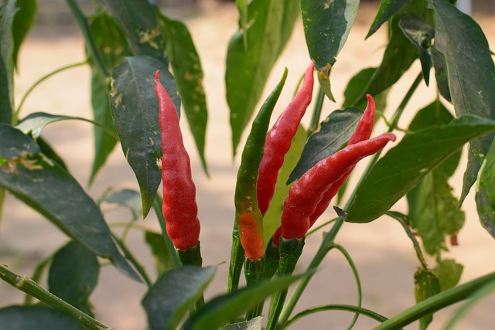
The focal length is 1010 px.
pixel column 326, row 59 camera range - 39cm
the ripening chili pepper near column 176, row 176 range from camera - 40cm
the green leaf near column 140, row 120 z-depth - 41cm
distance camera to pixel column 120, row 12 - 49cm
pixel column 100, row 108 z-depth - 61cm
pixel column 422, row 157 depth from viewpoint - 35cm
